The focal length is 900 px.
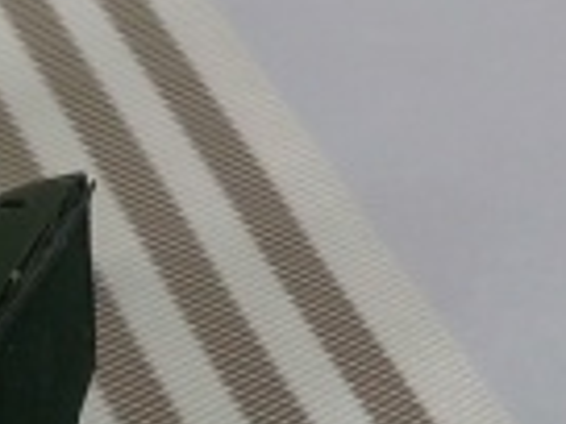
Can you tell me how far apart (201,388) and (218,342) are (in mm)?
10

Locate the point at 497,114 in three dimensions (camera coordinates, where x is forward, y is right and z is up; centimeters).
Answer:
(23.0, 5.5, 2.5)

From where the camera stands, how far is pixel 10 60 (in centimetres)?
21.4

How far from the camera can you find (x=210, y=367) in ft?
0.608

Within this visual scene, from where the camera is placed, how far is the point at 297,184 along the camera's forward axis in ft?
0.690

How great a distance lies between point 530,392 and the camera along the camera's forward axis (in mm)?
195

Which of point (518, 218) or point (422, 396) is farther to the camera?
point (518, 218)

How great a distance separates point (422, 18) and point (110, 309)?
11.7cm

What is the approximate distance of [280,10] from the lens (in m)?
0.236

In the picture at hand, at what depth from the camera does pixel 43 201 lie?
3.72 inches

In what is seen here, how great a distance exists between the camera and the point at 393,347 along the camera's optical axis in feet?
0.638

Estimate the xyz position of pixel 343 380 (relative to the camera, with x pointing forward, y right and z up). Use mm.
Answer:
(189, 12, -35)

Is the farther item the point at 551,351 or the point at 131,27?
the point at 131,27

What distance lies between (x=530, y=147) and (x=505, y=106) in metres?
0.013

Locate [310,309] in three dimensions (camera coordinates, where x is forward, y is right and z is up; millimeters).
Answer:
(196, 6, -21)

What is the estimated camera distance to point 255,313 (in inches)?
7.59

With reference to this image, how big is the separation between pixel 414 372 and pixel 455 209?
0.043 m

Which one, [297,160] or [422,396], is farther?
[297,160]

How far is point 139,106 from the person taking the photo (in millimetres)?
214

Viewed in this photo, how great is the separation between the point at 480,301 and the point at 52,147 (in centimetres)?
10.3
